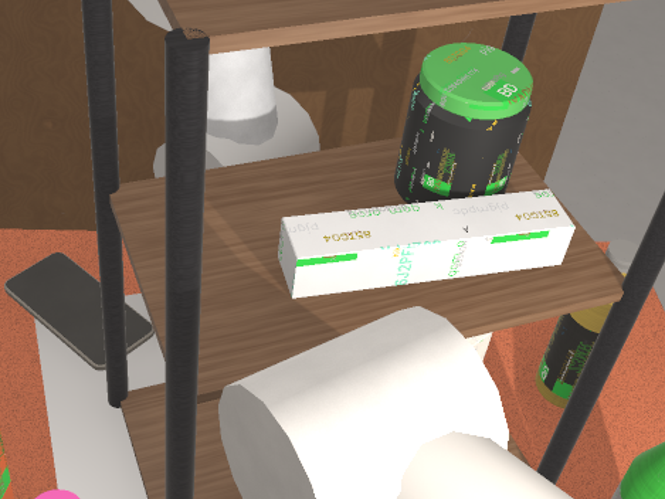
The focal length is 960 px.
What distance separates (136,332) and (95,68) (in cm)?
38.3

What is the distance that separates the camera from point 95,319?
0.968m

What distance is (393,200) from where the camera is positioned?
0.754m

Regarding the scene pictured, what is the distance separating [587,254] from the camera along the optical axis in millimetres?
735

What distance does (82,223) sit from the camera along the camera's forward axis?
1461 millimetres

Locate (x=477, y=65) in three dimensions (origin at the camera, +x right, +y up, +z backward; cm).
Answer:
(10.5, 13.3, -69.7)

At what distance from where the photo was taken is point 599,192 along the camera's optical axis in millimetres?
2706

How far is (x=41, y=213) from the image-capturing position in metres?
1.439

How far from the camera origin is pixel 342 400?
0.455 meters

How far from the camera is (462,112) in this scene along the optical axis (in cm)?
67.0

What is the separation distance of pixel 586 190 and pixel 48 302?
200.7 centimetres

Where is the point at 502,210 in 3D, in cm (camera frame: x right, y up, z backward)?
(12.3, 2.8, -69.9)

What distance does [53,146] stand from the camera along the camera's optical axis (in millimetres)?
1353

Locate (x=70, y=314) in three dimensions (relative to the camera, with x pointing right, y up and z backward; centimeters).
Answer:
(-26.8, -6.6, -96.9)

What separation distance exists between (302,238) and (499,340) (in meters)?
0.436
